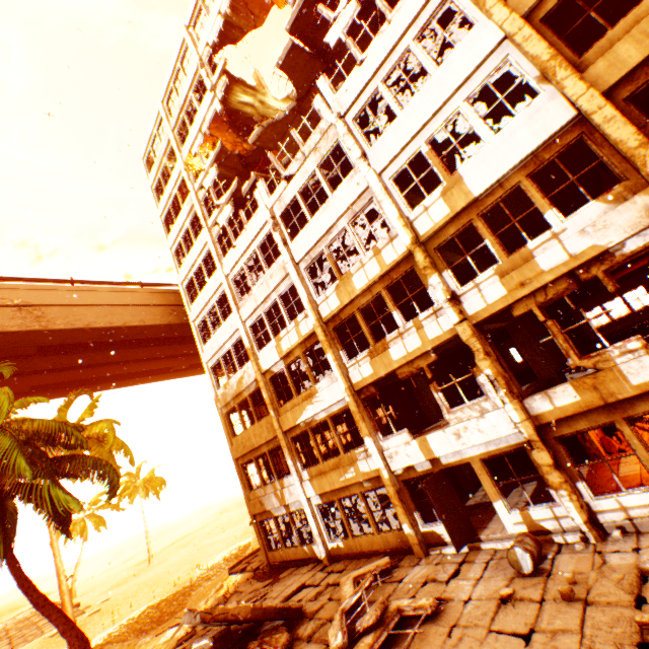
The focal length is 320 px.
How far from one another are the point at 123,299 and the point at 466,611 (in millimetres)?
23822

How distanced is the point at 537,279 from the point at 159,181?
25782 mm

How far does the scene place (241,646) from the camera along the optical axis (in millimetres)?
10039

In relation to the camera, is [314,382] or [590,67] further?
[314,382]

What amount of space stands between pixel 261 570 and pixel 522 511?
48.8 feet

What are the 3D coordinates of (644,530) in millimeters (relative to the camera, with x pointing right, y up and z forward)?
(7013, -4524, 7113)

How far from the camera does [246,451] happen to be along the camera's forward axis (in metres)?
17.5

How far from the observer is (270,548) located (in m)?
16.8

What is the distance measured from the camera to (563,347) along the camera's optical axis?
7.95 m

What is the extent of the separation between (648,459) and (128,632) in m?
26.2

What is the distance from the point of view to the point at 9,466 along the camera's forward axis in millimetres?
10406

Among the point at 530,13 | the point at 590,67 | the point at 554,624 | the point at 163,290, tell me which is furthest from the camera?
the point at 163,290

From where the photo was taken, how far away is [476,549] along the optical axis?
942 centimetres

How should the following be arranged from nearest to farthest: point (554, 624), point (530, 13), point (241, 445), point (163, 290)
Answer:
1. point (554, 624)
2. point (530, 13)
3. point (241, 445)
4. point (163, 290)

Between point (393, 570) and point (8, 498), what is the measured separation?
13319mm

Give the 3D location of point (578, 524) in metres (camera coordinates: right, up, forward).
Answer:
(6.00, -4.73, 7.67)

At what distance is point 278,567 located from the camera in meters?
16.3

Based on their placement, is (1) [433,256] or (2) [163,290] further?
(2) [163,290]

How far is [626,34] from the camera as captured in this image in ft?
22.5

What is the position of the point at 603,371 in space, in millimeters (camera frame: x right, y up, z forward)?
(6333, -1069, 7355)

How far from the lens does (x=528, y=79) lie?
8.22 metres

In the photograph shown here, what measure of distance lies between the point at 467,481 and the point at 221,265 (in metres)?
16.3

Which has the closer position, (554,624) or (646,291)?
(554,624)
